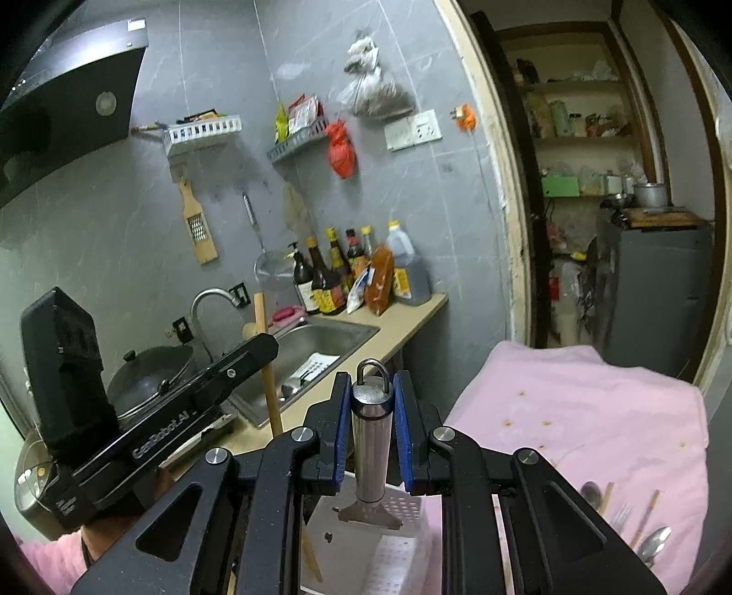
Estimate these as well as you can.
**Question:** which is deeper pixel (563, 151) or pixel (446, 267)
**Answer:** Pixel (563, 151)

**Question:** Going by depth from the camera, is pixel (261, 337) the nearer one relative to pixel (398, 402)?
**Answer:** No

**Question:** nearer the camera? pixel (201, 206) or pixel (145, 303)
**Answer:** Pixel (145, 303)

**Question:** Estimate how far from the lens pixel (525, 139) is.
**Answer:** 113.8 cm

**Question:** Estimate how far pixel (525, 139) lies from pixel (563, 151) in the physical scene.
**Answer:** 49.5 cm

